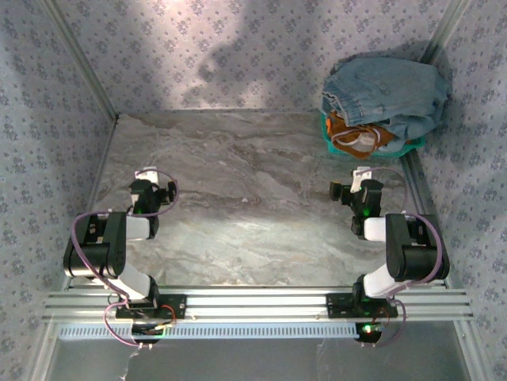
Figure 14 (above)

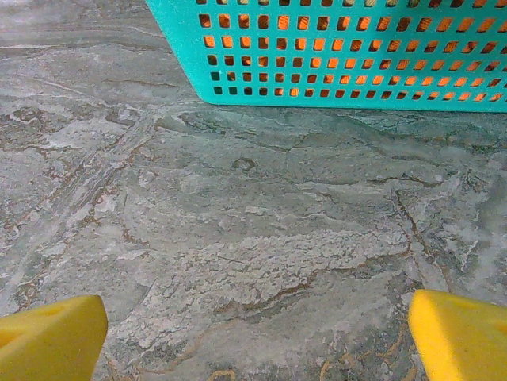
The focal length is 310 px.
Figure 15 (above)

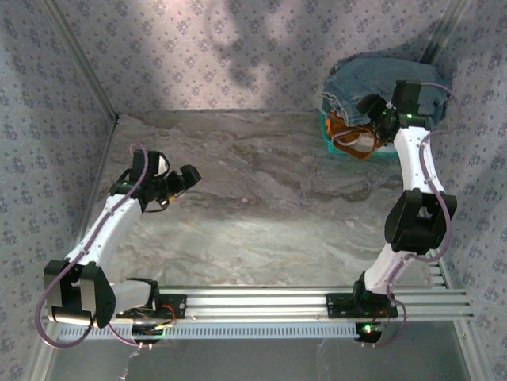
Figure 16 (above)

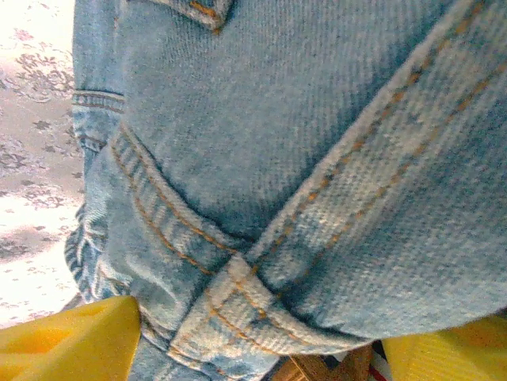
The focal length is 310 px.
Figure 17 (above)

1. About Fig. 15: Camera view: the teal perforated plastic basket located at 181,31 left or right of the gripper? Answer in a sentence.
To center on the teal perforated plastic basket located at 181,31, the arm must translate left.
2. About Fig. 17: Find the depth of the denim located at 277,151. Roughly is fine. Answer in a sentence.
The scene depth at the denim located at 277,151 is 7 centimetres.
